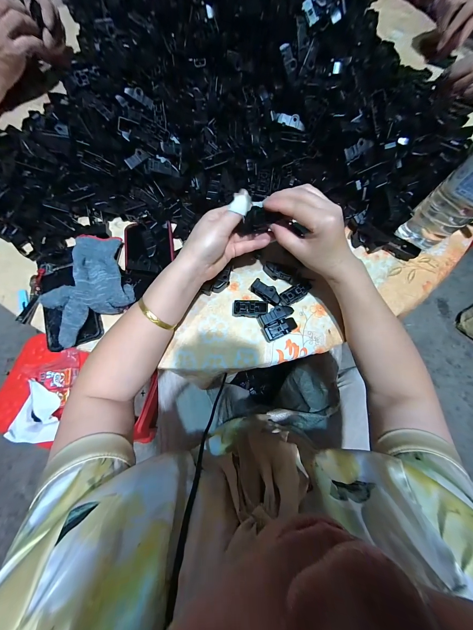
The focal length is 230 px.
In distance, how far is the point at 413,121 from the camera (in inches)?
15.00

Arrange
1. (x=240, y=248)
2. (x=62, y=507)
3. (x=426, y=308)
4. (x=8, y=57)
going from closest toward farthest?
(x=62, y=507), (x=240, y=248), (x=8, y=57), (x=426, y=308)

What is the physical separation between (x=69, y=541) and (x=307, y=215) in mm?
336

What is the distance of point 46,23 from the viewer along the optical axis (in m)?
0.450

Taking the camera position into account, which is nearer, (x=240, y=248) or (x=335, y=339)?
(x=240, y=248)

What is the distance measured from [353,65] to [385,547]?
0.626 m

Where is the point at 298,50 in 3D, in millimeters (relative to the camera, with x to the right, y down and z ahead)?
(89, -379, 325)

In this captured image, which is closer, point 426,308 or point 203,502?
point 203,502

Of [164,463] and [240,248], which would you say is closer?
[164,463]

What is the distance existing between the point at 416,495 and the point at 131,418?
1.020 ft

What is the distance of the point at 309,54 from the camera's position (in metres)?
0.329

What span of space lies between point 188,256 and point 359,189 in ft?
0.981

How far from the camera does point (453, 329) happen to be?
3.849 ft

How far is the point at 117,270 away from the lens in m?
0.333

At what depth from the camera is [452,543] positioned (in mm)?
173

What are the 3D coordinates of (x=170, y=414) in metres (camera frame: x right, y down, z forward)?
(-0.154, 0.234, 0.531)

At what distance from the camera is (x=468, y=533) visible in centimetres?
17.8

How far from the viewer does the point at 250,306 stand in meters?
0.332

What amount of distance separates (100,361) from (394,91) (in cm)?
64.4

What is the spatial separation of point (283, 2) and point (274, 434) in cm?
66.0

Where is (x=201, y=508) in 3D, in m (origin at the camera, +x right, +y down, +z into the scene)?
(-0.035, 0.194, 0.228)

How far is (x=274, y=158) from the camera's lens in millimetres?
356

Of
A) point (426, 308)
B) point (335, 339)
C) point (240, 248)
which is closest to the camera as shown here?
point (240, 248)
